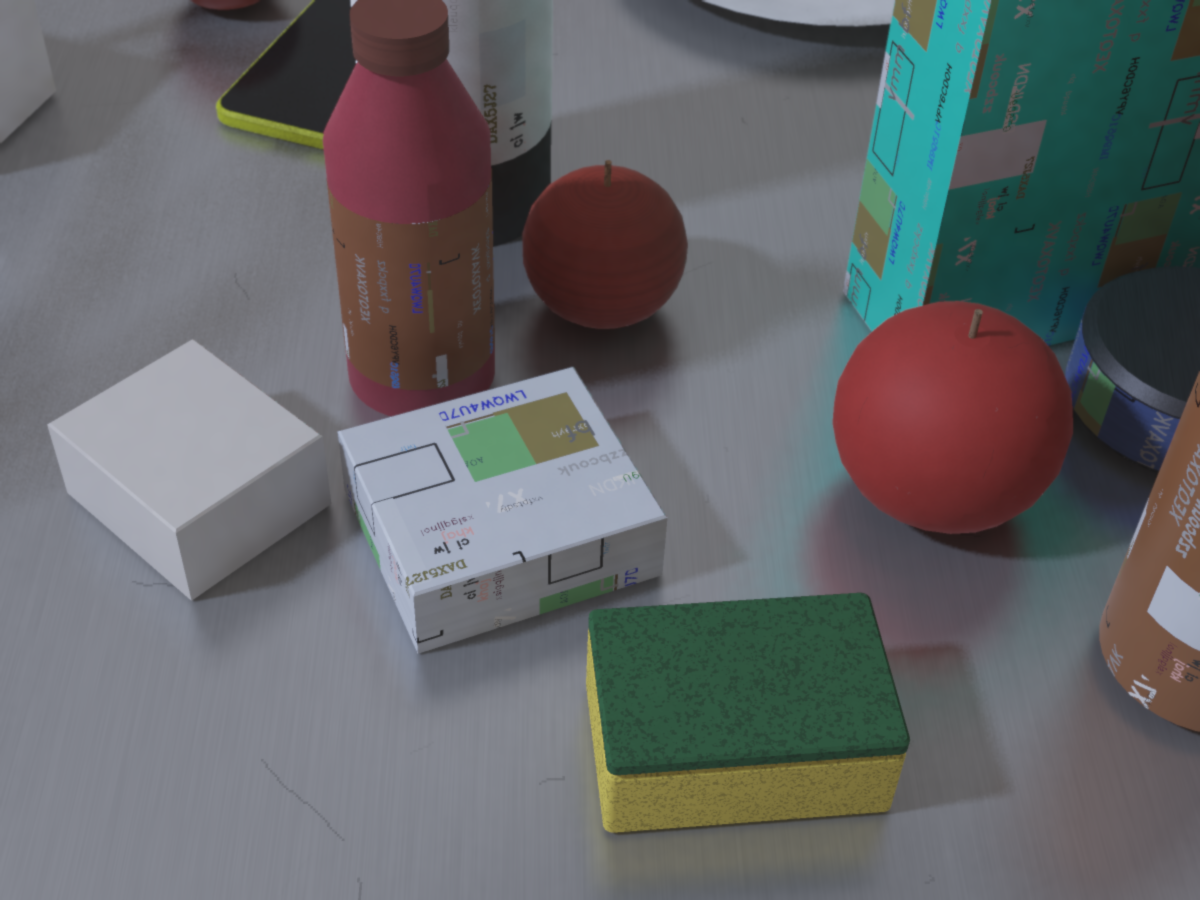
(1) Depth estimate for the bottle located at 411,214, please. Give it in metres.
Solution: It's 0.519 m away.
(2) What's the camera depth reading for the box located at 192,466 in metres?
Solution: Approximately 0.518 m.
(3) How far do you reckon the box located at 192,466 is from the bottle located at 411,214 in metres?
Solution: I get 0.107 m.
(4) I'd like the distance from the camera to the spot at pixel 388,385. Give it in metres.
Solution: That's 0.575 m.
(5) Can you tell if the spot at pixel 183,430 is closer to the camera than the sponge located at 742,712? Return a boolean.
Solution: false
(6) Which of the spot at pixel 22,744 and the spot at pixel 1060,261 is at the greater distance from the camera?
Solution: It's the spot at pixel 1060,261.
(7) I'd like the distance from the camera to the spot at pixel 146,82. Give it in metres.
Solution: It's about 0.731 m away.
